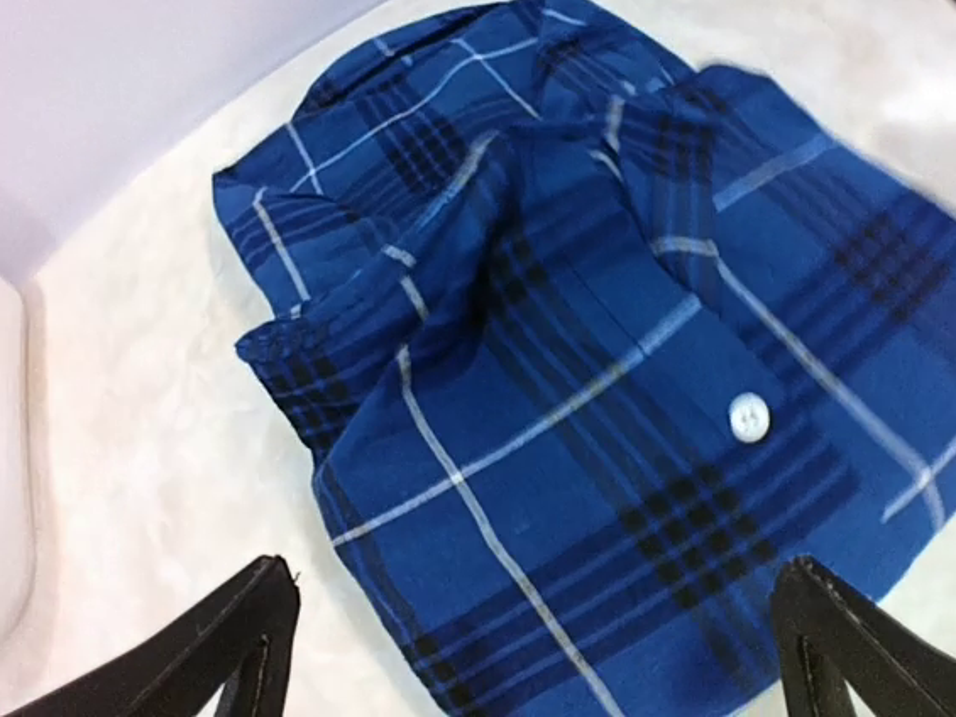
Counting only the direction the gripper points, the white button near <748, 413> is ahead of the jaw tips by 78 mm.
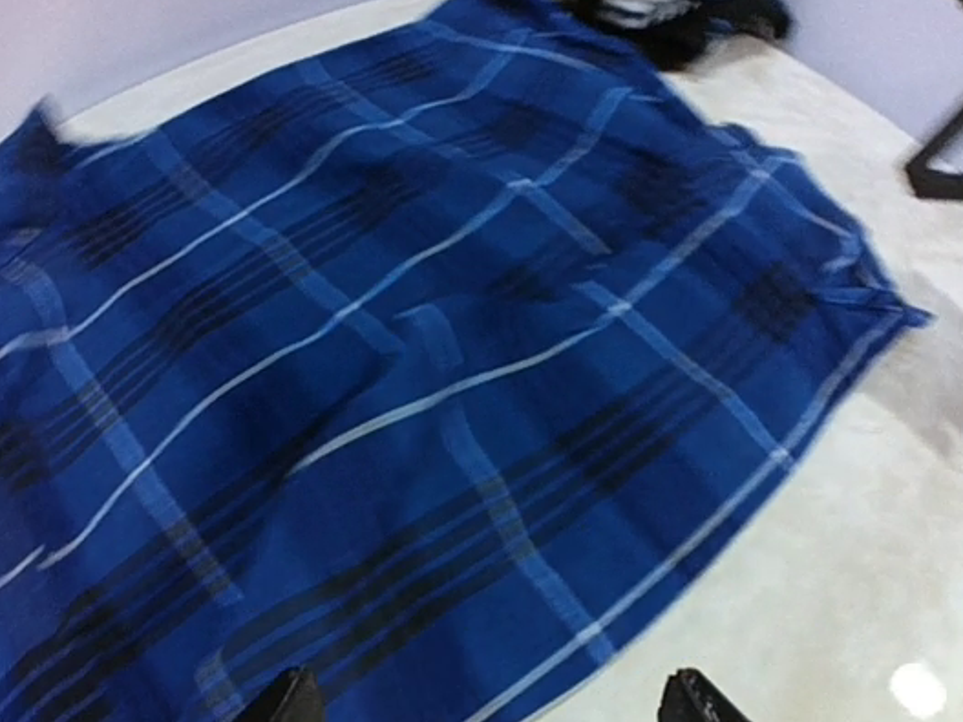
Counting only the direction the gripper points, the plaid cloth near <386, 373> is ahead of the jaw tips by 125 mm.
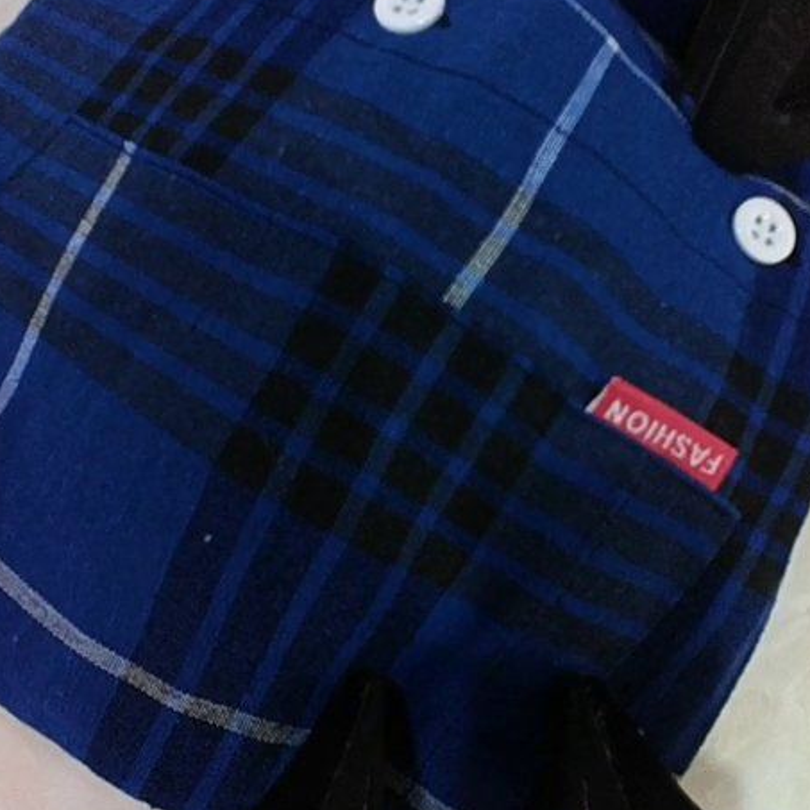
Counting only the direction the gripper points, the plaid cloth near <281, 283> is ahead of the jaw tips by 24 mm.
